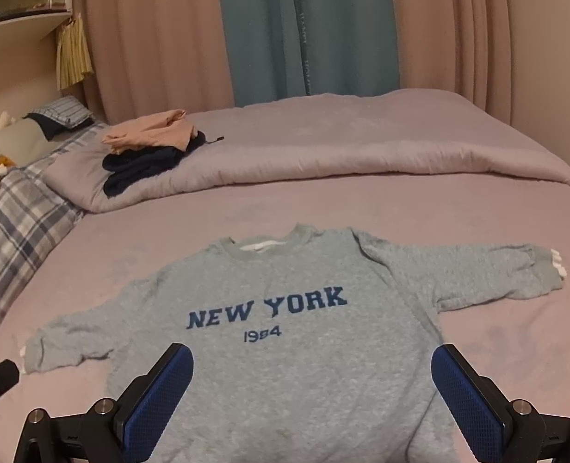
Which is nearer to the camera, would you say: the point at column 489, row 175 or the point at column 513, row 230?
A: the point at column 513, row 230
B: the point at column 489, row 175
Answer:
A
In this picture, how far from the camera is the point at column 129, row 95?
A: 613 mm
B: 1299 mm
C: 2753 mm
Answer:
B
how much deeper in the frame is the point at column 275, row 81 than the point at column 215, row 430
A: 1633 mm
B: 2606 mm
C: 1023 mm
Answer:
C
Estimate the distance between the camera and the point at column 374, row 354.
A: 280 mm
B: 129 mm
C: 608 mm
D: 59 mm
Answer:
A
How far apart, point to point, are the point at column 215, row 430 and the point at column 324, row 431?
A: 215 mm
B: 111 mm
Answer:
B
